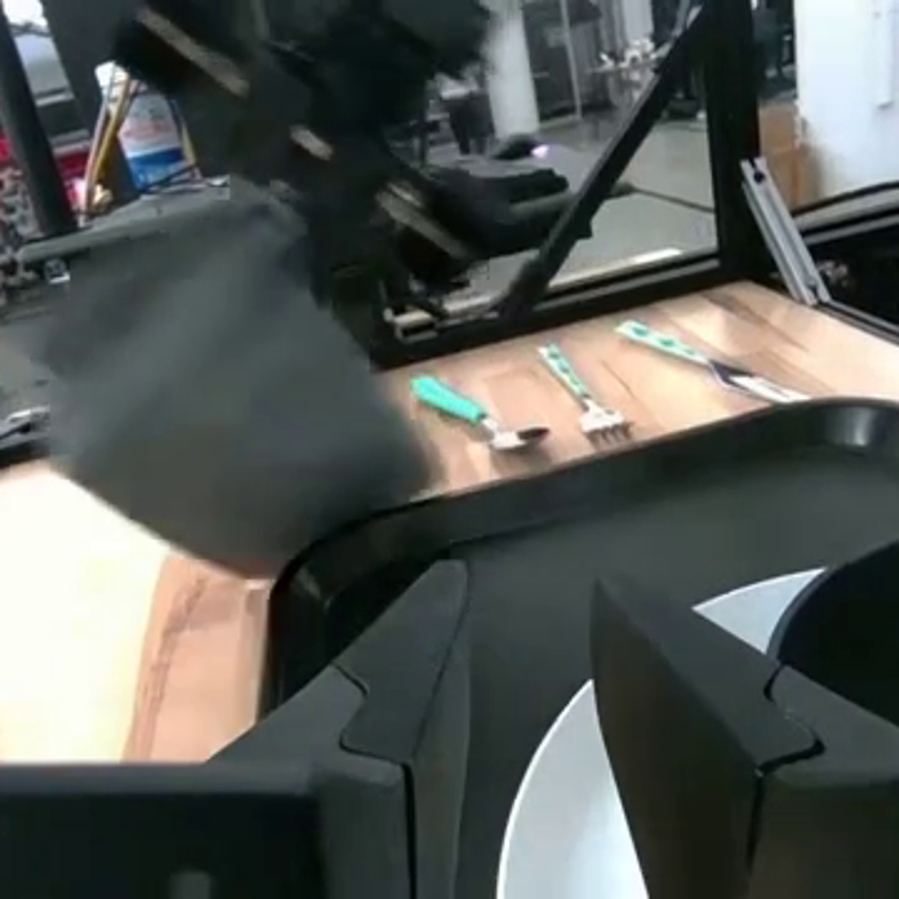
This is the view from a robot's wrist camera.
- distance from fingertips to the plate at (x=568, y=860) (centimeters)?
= 16.2
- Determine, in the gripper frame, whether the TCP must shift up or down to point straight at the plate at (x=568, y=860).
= down
